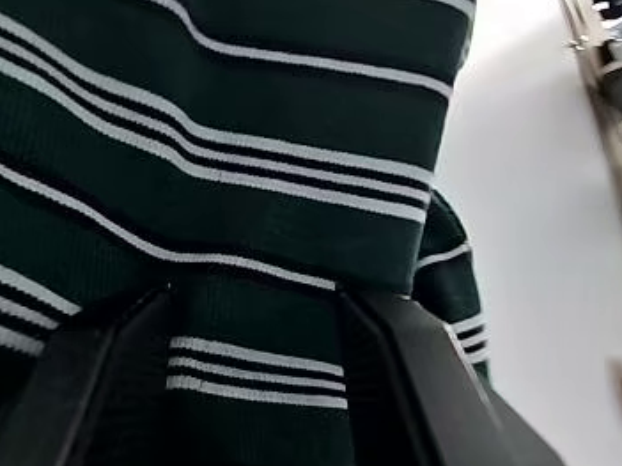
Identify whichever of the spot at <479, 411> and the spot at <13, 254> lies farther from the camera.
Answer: the spot at <13, 254>
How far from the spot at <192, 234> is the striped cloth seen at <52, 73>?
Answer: roughly 4 cm
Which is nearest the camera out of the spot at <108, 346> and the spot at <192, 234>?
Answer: the spot at <108, 346>
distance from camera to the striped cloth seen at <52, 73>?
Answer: roughly 9 cm
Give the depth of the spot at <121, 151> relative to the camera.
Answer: roughly 10 cm
